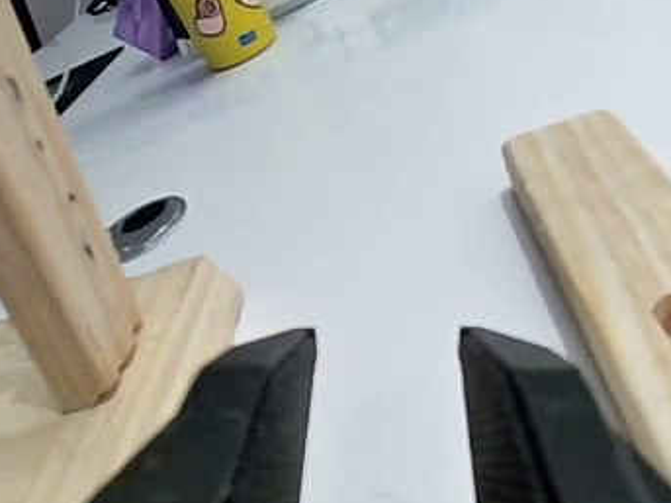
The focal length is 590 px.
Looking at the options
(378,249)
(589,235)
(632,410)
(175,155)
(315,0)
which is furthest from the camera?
(315,0)

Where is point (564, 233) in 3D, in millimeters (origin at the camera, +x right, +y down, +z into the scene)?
(63, -5, 163)

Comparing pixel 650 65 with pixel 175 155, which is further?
pixel 175 155

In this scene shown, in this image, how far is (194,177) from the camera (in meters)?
0.37

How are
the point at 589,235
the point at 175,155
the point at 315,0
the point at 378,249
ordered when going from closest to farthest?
1. the point at 589,235
2. the point at 378,249
3. the point at 175,155
4. the point at 315,0

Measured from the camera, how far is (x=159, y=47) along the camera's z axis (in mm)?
689

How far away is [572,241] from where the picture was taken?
16.0 cm

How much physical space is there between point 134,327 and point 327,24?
40.1cm

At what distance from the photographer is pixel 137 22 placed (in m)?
0.67

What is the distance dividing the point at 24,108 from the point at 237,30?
16.21 inches

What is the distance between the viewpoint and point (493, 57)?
0.33m

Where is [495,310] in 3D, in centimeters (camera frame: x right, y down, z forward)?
(4.8, 1.8, 17.6)

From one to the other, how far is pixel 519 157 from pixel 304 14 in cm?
44.3

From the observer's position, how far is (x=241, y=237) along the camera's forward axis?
28.2 cm

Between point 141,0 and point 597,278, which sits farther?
point 141,0

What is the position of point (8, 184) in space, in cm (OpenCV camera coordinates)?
(-7.6, -1.5, 14.7)

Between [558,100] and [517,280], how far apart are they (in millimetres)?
115

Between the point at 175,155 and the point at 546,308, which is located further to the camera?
the point at 175,155

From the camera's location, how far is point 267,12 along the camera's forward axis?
56.1 cm

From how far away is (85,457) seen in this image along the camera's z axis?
0.546 feet

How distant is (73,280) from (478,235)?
0.13m

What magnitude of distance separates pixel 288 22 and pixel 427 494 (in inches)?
21.37

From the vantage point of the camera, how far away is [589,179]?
0.584 ft
